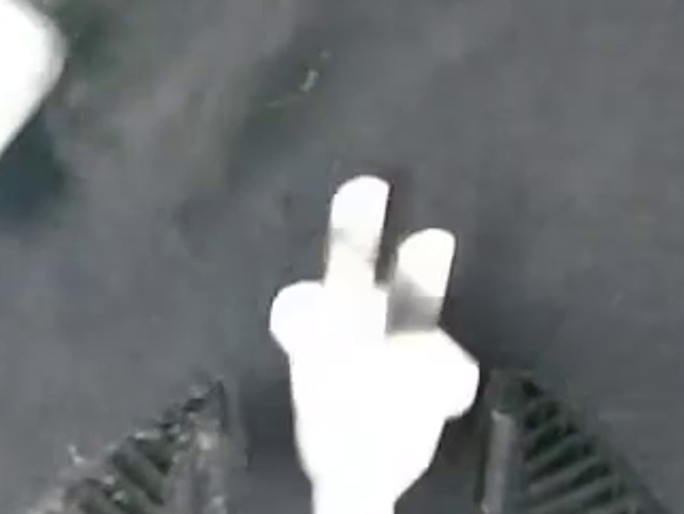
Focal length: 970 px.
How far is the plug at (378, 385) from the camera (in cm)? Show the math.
Physical size ~ 2.2 cm
Edges: (293, 401), (475, 367)
Size in pixels = sqrt((475 - 293)**2 + (401 - 367)**2) = 185 px
Depth = focal length * physical size / size in pixels = 970 * 2.2 / 185 = 11.5 cm
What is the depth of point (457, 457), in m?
0.125
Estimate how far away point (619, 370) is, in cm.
12.0
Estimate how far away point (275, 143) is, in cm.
10.7
